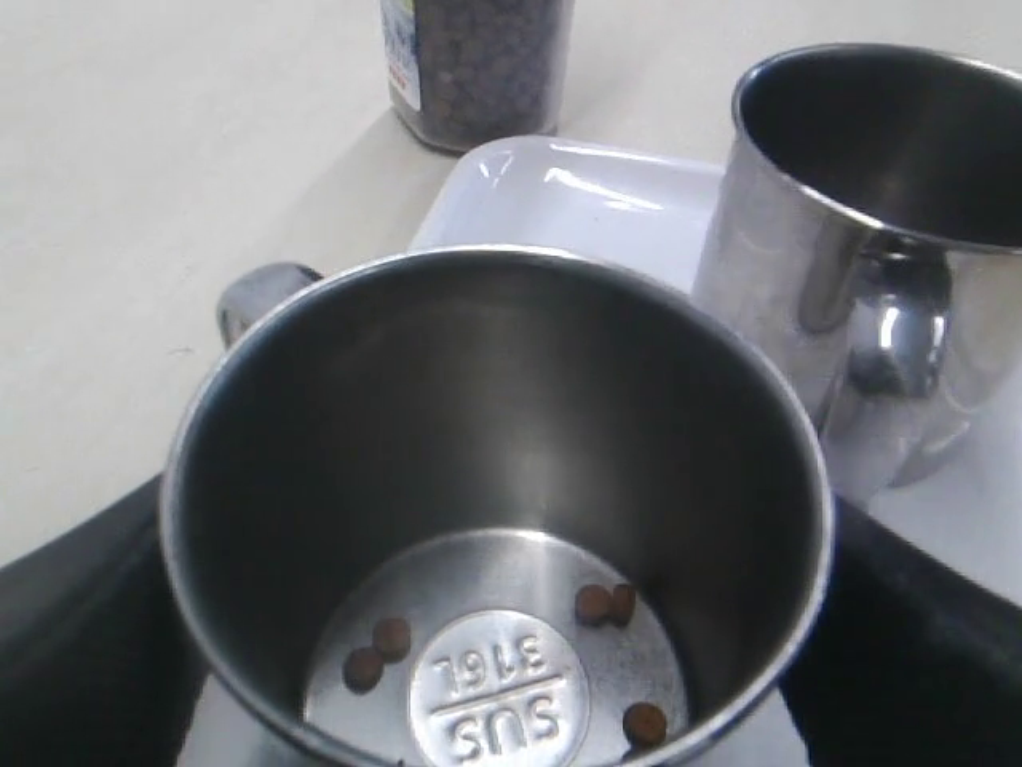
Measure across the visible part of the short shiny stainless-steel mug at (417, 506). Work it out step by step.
Actual size: about 7.1 cm
Opposite edges: (160, 506), (832, 506)
Size in the image = 832 - 160 = 672 px
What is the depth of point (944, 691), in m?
0.073
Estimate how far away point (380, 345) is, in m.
0.113
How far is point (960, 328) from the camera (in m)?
0.154
